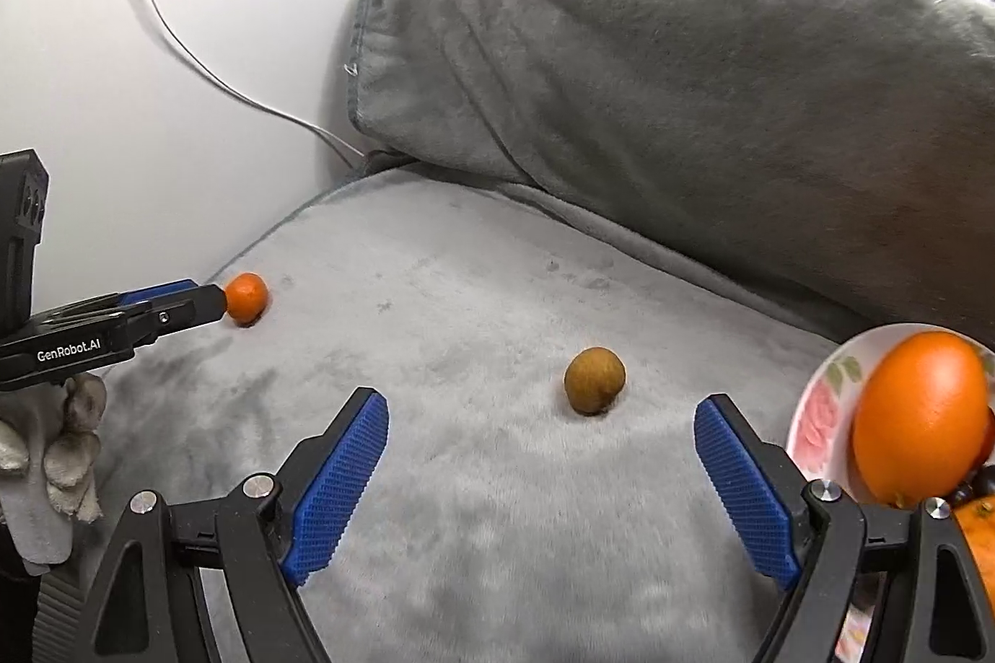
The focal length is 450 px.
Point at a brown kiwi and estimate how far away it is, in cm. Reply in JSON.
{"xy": [594, 380], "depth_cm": 19.3}
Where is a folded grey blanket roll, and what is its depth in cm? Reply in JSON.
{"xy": [715, 60], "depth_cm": 17.3}
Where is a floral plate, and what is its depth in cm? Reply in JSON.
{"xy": [820, 420], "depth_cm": 15.3}
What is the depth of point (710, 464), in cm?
10.1
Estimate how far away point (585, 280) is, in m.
0.268
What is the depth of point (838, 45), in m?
0.131
